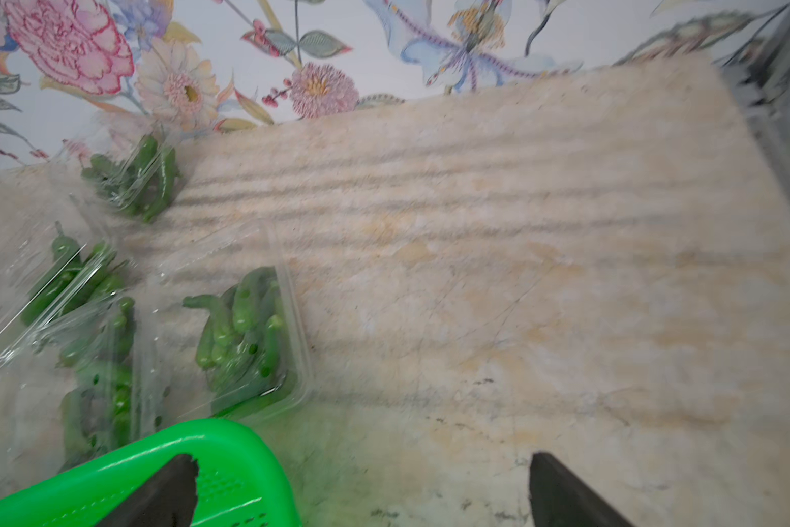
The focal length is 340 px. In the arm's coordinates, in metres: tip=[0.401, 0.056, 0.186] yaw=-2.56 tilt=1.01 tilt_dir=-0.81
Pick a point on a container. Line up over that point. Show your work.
Container: pixel (137, 185)
Going straight down, the gripper lands at: (427, 489)
Offset right in the picture ≈ -0.317 m
Offset up in the picture ≈ 0.295 m
Picture right, in the arm's axes = (cos(yaw), sin(yaw)) = (cos(-2.56), sin(-2.56)) = (-0.836, -0.549)
Picture up, in the arm's axes = (-sin(yaw), cos(yaw)) = (0.549, -0.836)
Move = offset right × picture right + offset up × picture up = -0.317 × (-0.836, -0.549) + 0.295 × (0.549, -0.836) = (0.427, -0.073) m
New position = tip + move = (0.401, 0.056) + (0.427, -0.073) = (0.828, -0.017) m
Distance to move = √(0.427² + (-0.073)²) = 0.433 m
Already lined up (within 0.02 m)? 0.433 ≥ 0.02, so no
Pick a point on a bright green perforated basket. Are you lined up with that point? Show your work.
Bright green perforated basket: pixel (79, 495)
Going straight down, the gripper lands at: (427, 489)
Offset right in the picture ≈ -0.210 m
Offset up in the picture ≈ -0.007 m
Picture right, in the arm's axes = (cos(yaw), sin(yaw)) = (cos(-2.56), sin(-2.56)) = (-0.836, -0.549)
Picture up, in the arm's axes = (-sin(yaw), cos(yaw)) = (0.549, -0.836)
Move = offset right × picture right + offset up × picture up = -0.210 × (-0.836, -0.549) + (-0.007) × (0.549, -0.836) = (0.172, 0.121) m
New position = tip + move = (0.401, 0.056) + (0.172, 0.121) = (0.573, 0.177) m
Distance to move = √(0.172² + 0.121²) = 0.210 m
Lined up (within 0.02 m)? 0.210 ≥ 0.02, so no
